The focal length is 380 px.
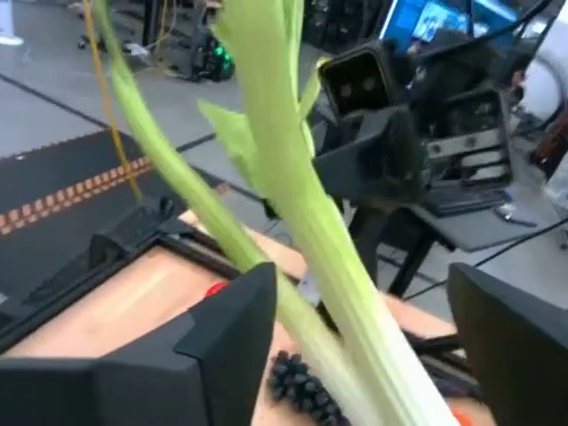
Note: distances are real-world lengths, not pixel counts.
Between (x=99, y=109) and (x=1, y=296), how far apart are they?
2086 mm

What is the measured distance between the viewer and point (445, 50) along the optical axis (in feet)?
0.91

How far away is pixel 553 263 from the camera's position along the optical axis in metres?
3.36

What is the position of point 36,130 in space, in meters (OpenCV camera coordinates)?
(-1.629, -0.543, 2.703)

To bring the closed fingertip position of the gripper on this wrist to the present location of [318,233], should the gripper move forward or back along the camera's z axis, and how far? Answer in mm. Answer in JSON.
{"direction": "forward", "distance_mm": 53}

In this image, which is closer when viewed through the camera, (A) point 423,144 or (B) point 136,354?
(B) point 136,354

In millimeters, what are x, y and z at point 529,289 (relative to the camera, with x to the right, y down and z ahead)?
(1939, 604, 2826)

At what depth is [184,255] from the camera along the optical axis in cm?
76.2

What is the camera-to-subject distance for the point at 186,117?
3.74m

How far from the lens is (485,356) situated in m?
0.08

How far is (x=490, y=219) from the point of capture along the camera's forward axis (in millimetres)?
1217

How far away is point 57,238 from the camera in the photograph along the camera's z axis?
192.1cm

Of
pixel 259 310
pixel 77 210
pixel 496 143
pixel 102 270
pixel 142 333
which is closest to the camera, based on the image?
pixel 259 310

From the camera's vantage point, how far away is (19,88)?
316.5 cm

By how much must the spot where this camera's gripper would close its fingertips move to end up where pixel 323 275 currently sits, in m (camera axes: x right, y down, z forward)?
(-0.004, 0.006, 0.055)

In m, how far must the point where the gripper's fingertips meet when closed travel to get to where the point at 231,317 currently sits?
0.05

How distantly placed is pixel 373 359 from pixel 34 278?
1.87 metres

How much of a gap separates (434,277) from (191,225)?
2.21m

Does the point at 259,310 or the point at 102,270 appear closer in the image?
the point at 259,310

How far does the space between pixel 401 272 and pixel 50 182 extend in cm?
198.8

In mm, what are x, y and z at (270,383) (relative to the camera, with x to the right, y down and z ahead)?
(-19, 249, 559)

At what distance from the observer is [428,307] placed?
236.2 cm

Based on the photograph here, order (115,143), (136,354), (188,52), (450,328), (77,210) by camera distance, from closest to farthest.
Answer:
(136,354) < (450,328) < (77,210) < (115,143) < (188,52)

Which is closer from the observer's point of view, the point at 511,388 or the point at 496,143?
the point at 511,388

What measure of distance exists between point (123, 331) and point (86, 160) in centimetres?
228.5

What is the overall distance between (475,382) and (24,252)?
1.87m

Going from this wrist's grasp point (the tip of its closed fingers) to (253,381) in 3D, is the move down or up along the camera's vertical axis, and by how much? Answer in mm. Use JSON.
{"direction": "down", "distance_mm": 19}
